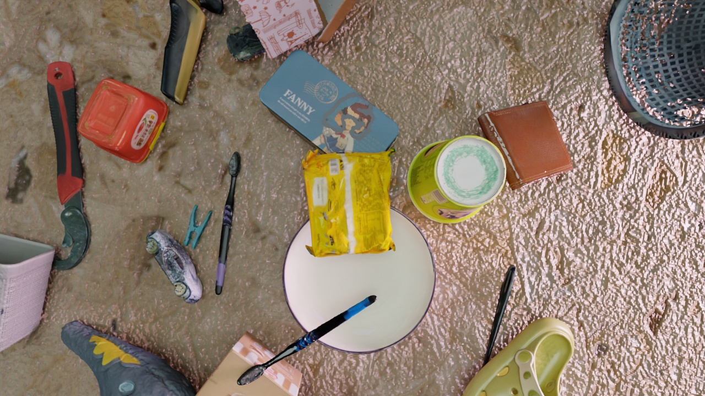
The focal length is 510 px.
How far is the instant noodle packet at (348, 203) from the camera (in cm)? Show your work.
Edge pixels: (348, 152), (348, 253)
Physical span ≈ 11.9 cm
Span in pixels = 253 − 152 = 101 px
Distance = focal length × physical span / span in pixels = 510 × 11.9 / 101 = 60.1 cm
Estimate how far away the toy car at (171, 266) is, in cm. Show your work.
Edge pixels: (152, 231), (198, 300)
Physical span ≈ 10.5 cm
Span in pixels = √((198 − 152)² + (300 − 231)²) = 83 px
Distance = focal length × physical span / span in pixels = 510 × 10.5 / 83 = 64.5 cm
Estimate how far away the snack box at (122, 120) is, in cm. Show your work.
Edge pixels: (87, 101), (158, 137)
Physical span ≈ 9.9 cm
Span in pixels = √((158 − 87)² + (137 − 101)²) = 80 px
Distance = focal length × physical span / span in pixels = 510 × 9.9 / 80 = 63.1 cm
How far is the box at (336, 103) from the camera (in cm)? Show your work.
Edge pixels: (278, 68), (384, 151)
Physical span ≈ 17.2 cm
Span in pixels = √((384 − 278)² + (151 − 68)²) = 135 px
Distance = focal length × physical span / span in pixels = 510 × 17.2 / 135 = 65.0 cm
